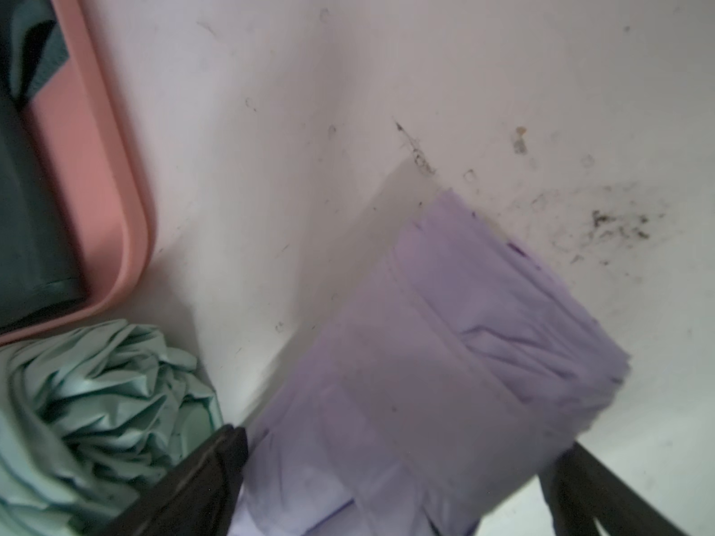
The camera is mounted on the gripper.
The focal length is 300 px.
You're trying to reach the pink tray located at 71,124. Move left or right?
left
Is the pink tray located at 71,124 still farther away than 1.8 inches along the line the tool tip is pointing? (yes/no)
yes
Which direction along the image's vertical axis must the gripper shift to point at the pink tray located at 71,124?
up
